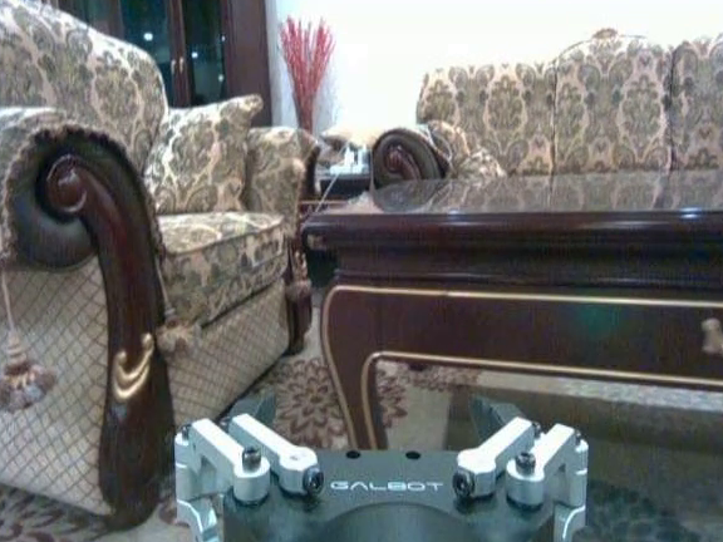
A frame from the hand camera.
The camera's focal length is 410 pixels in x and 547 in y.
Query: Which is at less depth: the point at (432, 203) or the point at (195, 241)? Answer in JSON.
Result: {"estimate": "point at (432, 203)"}
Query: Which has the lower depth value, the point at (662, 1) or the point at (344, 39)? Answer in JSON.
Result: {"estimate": "point at (662, 1)"}
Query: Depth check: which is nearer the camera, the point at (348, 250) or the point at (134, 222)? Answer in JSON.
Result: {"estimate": "point at (348, 250)"}
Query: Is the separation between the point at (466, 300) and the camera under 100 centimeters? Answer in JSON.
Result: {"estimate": true}
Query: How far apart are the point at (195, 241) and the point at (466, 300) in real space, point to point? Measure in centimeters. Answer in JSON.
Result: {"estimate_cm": 68.1}
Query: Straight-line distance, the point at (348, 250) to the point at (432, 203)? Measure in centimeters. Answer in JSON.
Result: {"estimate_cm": 18.4}
